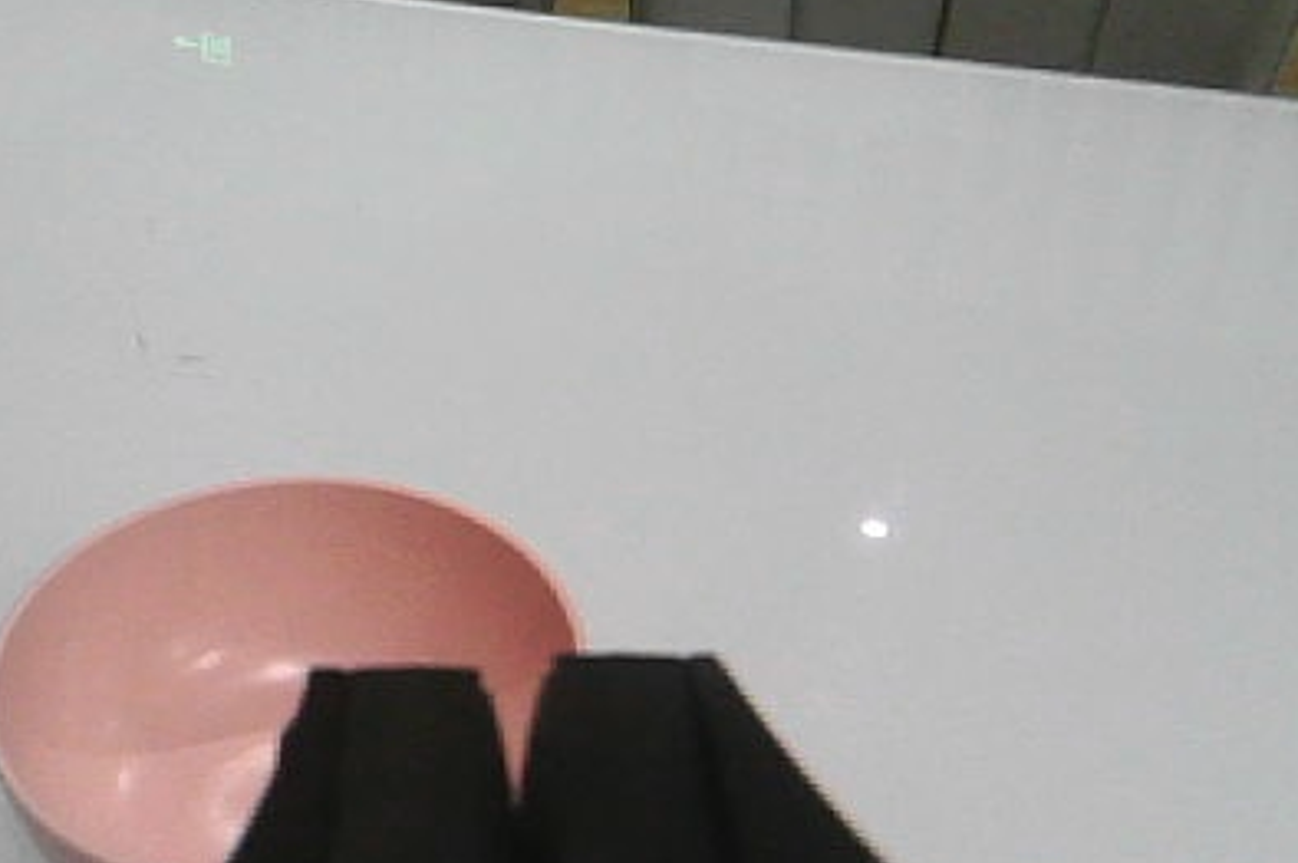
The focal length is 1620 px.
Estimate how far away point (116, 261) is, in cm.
63.7
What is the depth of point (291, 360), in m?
0.58
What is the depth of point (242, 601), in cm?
42.1
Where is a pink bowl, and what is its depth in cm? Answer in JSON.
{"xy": [146, 667], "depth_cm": 40.7}
